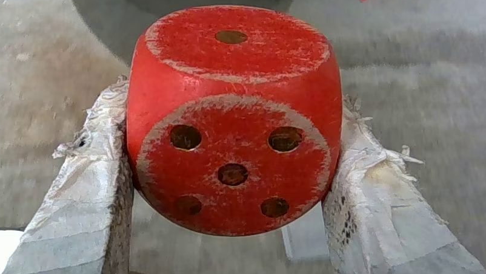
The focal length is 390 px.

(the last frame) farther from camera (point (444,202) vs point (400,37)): Point (400,37)
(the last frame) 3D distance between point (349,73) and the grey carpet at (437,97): 16.9 cm
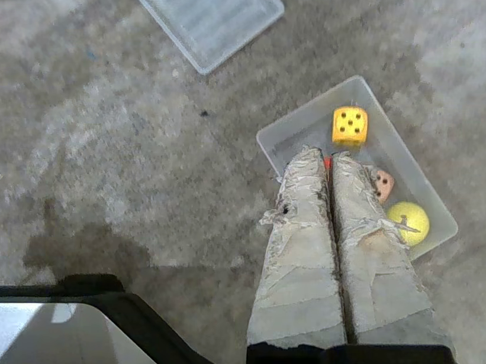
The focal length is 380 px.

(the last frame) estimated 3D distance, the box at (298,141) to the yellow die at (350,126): 9.7 cm
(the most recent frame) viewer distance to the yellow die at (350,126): 55.9 cm
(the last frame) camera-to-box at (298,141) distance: 62.4 cm
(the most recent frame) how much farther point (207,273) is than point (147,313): 18.5 cm
